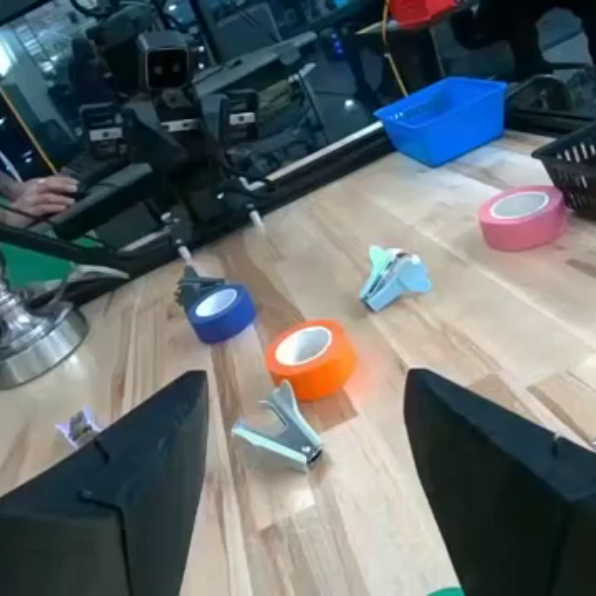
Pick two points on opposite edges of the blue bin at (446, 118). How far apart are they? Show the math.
Real span ~ 14.1 cm
Edges: (394, 144), (503, 93)
Span in pixels = sqrt((503 - 394)**2 + (144 - 93)**2) = 120 px
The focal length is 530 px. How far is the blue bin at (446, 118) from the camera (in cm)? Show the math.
Depth = focal length * real span / span in pixels = 530 * 14.1 / 120 = 62.3 cm
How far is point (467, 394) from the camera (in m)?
0.091
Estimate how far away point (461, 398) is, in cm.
8.9
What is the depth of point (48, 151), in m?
3.385
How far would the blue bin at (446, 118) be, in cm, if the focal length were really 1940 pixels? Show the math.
Depth = focal length * real span / span in pixels = 1940 * 14.1 / 120 = 227.9 cm
